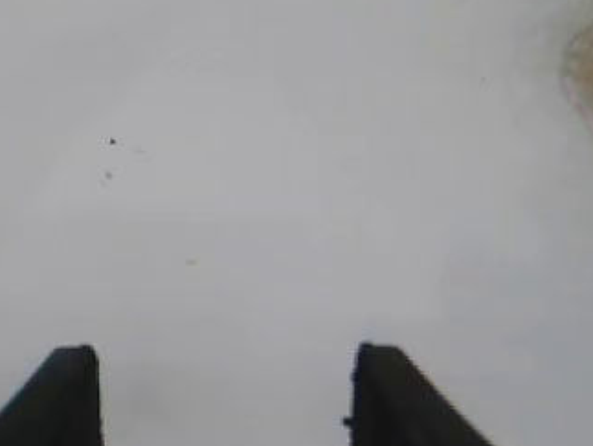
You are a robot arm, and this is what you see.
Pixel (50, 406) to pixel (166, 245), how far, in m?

Approx. 0.292 m.

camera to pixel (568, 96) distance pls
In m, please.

Approx. 0.452 m.

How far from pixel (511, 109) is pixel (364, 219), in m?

Approx. 0.096 m.

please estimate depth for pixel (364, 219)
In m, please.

Approx. 0.404 m.

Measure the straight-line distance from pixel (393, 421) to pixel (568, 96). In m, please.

Approx. 0.378 m.

